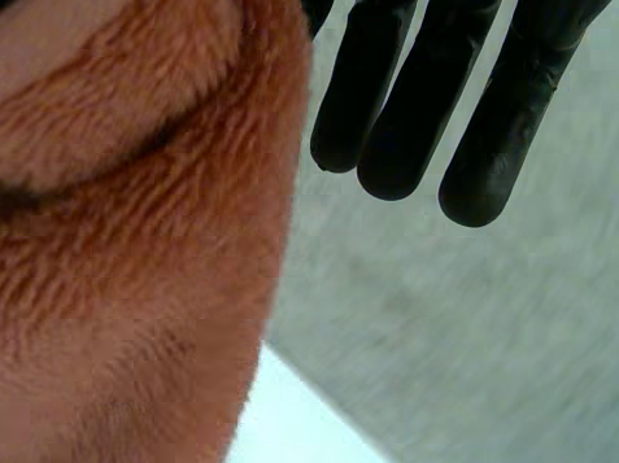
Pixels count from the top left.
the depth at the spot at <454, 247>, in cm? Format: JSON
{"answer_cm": 61.9}
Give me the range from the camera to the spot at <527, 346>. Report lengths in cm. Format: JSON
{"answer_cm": 61.5}
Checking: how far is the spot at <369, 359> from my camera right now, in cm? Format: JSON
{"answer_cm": 66.0}
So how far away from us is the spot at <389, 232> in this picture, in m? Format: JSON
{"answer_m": 0.635}
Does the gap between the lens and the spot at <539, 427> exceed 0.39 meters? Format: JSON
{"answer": true}
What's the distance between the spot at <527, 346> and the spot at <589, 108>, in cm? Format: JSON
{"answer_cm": 28.8}
